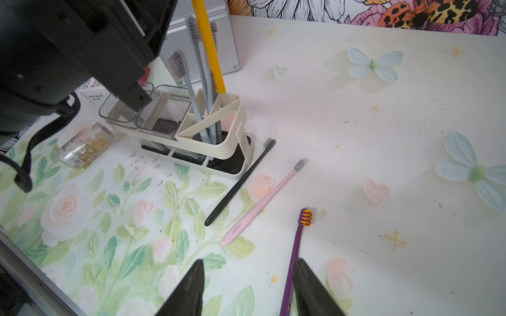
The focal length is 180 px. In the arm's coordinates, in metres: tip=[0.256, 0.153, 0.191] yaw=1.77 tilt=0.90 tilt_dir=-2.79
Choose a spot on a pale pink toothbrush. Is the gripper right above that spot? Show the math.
Pale pink toothbrush: pixel (236, 231)
Spot straight below the gripper: (272, 256)
Offset right in the image ≈ -0.055 m
Offset up in the image ≈ 0.034 m
Image right, in the arm's axes = (cos(yaw), sin(yaw)) = (cos(1.77), sin(1.77)) = (-0.198, 0.980)
Image up, in the arm's axes = (-sin(yaw), cos(yaw)) = (-0.980, -0.198)
Move = offset right × image right + offset up × image up = -0.055 × (-0.198, 0.980) + 0.034 × (-0.980, -0.198) = (-0.022, -0.061) m
Goal = tip + move = (0.256, 0.153) + (-0.022, -0.061) = (0.234, 0.092) m
Distance to move = √((-0.022)² + (-0.061)²) = 0.065 m
Lined up (within 0.02 m)? 0.065 ≥ 0.02, so no
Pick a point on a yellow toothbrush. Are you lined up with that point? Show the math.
Yellow toothbrush: pixel (217, 67)
Spot straight below the gripper: (272, 256)
Offset right in the image ≈ -0.045 m
Offset up in the image ≈ 0.183 m
Image right, in the arm's axes = (cos(yaw), sin(yaw)) = (cos(1.77), sin(1.77)) = (-0.198, 0.980)
Image up, in the arm's axes = (-sin(yaw), cos(yaw)) = (-0.980, -0.198)
Move = offset right × image right + offset up × image up = -0.045 × (-0.198, 0.980) + 0.183 × (-0.980, -0.198) = (-0.170, -0.080) m
Goal = tip + move = (0.256, 0.153) + (-0.170, -0.080) = (0.086, 0.073) m
Distance to move = √((-0.170)² + (-0.080)²) = 0.188 m
Lined up (within 0.02 m)? 0.188 ≥ 0.02, so no
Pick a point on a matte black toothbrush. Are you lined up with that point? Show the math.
Matte black toothbrush: pixel (269, 143)
Spot straight below the gripper: (272, 256)
Offset right in the image ≈ 0.003 m
Offset up in the image ≈ 0.178 m
Image right, in the arm's axes = (cos(yaw), sin(yaw)) = (cos(1.77), sin(1.77)) = (-0.198, 0.980)
Image up, in the arm's axes = (-sin(yaw), cos(yaw)) = (-0.980, -0.198)
Move = offset right × image right + offset up × image up = 0.003 × (-0.198, 0.980) + 0.178 × (-0.980, -0.198) = (-0.175, -0.032) m
Goal = tip + move = (0.256, 0.153) + (-0.175, -0.032) = (0.081, 0.121) m
Distance to move = √((-0.175)² + (-0.032)²) = 0.178 m
Lined up (within 0.02 m)? 0.178 ≥ 0.02, so no
